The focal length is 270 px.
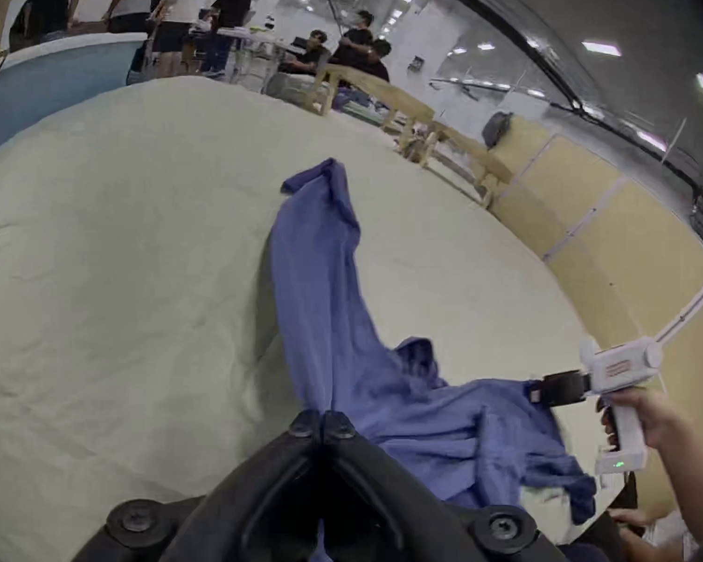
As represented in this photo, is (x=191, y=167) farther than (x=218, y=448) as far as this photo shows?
Yes

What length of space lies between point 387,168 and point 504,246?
1.611ft

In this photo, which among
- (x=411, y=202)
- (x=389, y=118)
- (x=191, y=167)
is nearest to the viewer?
(x=191, y=167)

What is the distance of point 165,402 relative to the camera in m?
0.135

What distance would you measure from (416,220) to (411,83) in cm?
647.6

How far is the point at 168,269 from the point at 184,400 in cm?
12.0

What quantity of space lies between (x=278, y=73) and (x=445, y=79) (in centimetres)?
561.3

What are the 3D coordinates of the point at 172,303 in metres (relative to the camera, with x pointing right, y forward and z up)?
(-0.145, 0.182, -0.017)

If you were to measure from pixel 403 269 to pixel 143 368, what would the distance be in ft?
1.105

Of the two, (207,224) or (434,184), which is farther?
(434,184)

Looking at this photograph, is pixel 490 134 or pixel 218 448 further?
pixel 490 134

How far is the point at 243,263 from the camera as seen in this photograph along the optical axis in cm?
24.6

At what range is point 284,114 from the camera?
0.667 meters

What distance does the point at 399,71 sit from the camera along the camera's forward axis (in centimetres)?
483.2

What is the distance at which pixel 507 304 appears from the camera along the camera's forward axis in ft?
1.707

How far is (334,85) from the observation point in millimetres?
964

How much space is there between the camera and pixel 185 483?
10.9 cm

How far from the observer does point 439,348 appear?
31.0 cm

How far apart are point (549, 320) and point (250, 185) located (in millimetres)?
829

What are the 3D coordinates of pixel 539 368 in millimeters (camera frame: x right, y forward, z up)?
(378, 428, -166)

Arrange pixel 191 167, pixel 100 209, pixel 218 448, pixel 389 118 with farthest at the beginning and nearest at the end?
pixel 389 118, pixel 191 167, pixel 100 209, pixel 218 448

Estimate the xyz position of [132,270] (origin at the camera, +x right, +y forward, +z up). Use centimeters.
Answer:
(-18.9, 17.8, 1.2)

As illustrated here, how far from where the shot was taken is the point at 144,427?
0.384 feet
